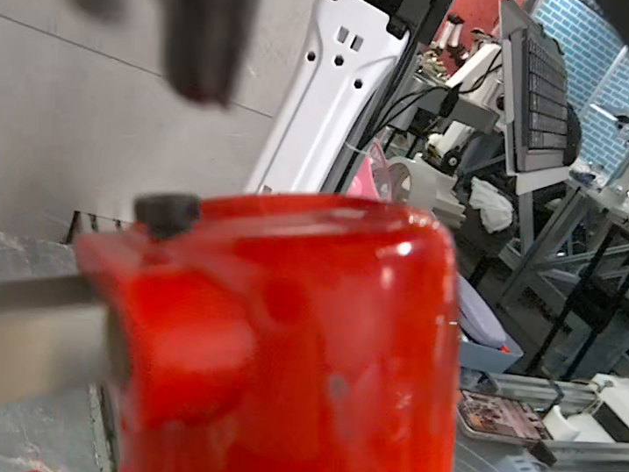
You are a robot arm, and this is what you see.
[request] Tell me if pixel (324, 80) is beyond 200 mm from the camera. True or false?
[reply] True.
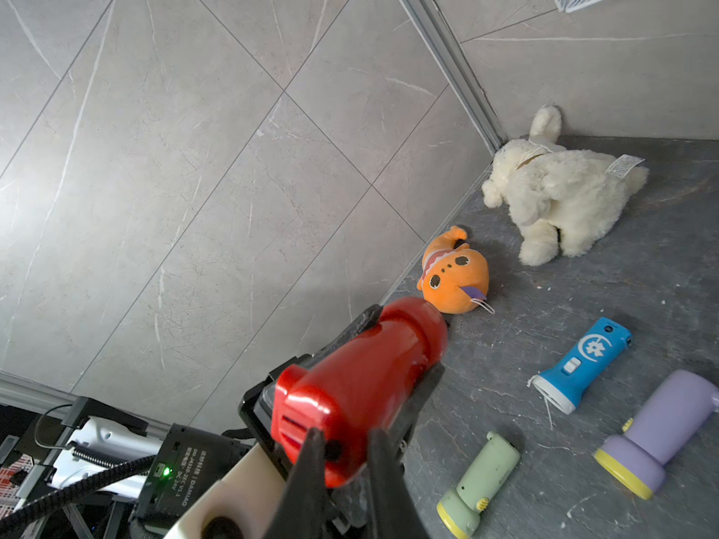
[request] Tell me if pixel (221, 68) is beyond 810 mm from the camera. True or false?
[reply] False.
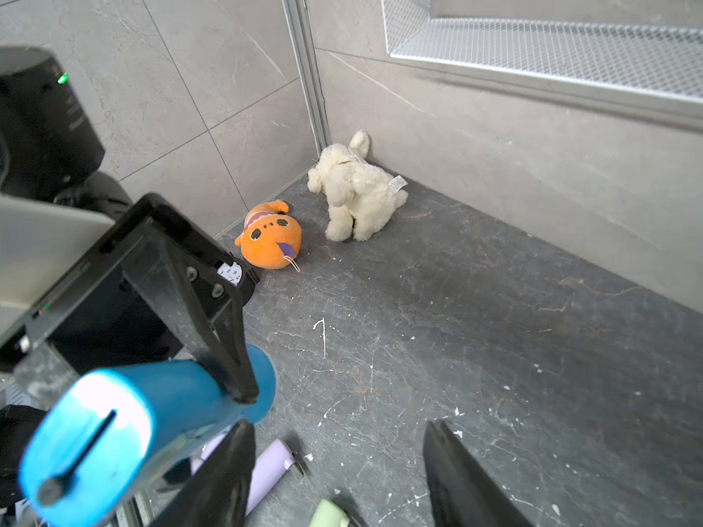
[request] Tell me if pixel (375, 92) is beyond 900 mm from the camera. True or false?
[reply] False.
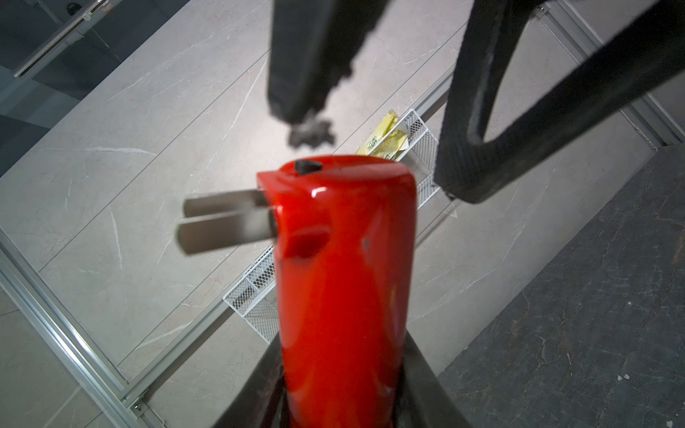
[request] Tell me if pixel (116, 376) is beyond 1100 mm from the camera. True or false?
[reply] False.
